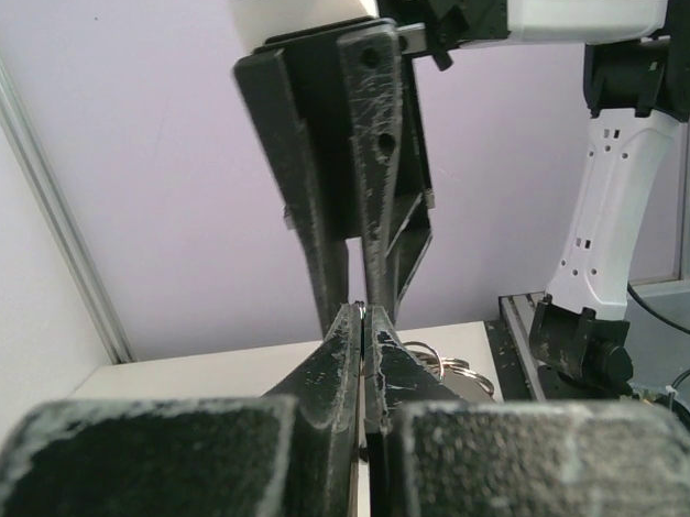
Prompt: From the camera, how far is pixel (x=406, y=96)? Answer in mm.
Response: Depth: 197 millimeters.

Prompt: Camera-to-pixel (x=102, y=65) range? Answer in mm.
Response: Around 747 millimeters.

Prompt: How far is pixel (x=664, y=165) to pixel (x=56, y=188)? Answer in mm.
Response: Roughly 974 millimeters.

